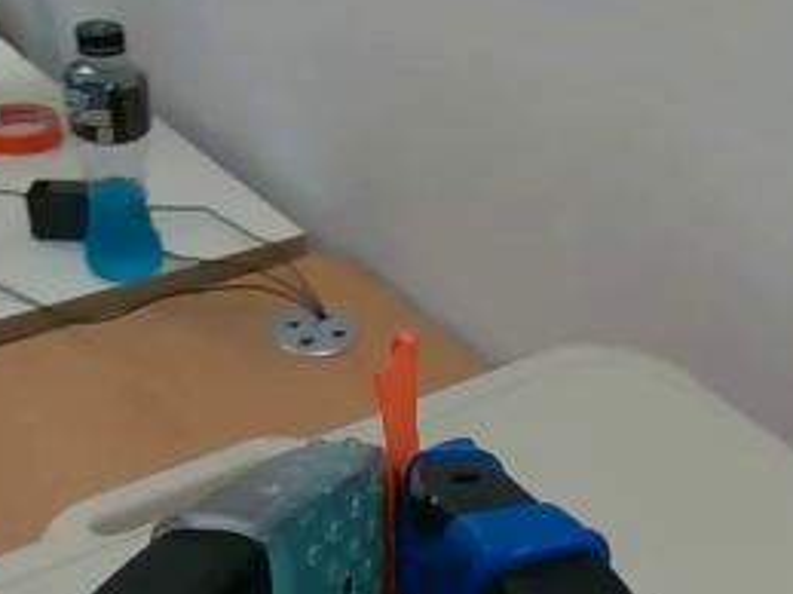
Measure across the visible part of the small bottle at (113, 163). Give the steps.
Actual span ~ 22.6 cm
Edges: (101, 21), (123, 280)
Span in the image = sqrt((123 - 101)**2 + (280 - 21)**2) = 260 px
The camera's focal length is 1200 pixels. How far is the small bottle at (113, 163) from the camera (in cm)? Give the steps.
Depth = focal length * actual span / span in the image = 1200 * 22.6 / 260 = 104.3 cm
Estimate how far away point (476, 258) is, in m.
1.014
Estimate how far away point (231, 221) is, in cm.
116.9
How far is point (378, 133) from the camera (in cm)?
105.2
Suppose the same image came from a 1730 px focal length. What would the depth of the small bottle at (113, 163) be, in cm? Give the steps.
Depth = focal length * actual span / span in the image = 1730 * 22.6 / 260 = 150.4 cm
